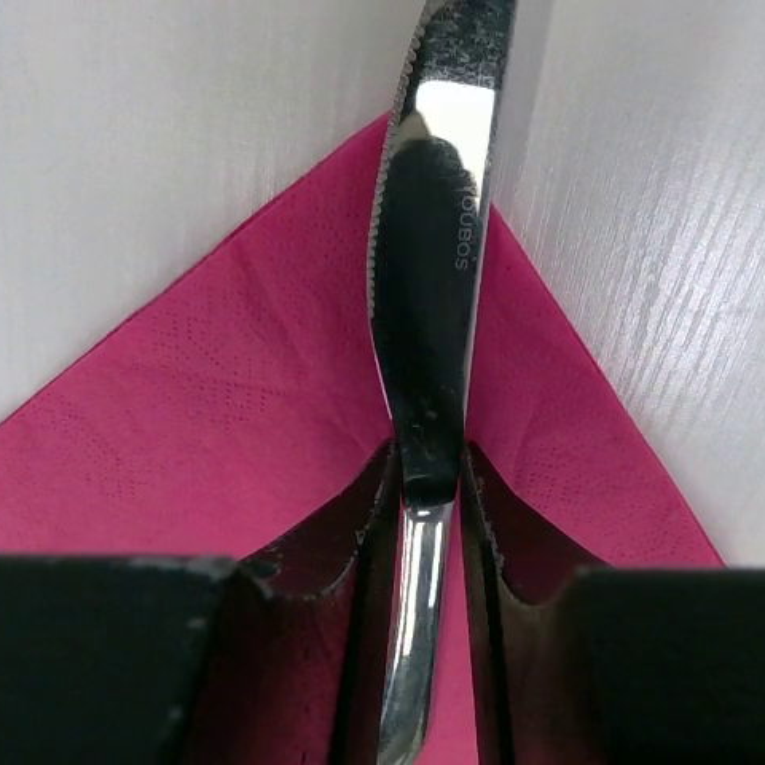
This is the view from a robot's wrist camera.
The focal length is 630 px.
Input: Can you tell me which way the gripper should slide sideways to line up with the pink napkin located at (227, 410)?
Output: Left.
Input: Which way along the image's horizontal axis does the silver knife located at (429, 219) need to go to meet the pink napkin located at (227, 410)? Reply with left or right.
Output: Left.
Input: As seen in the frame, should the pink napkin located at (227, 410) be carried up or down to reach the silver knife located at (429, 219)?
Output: Up.
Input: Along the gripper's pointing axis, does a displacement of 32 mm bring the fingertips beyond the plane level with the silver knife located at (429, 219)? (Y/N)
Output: Y.
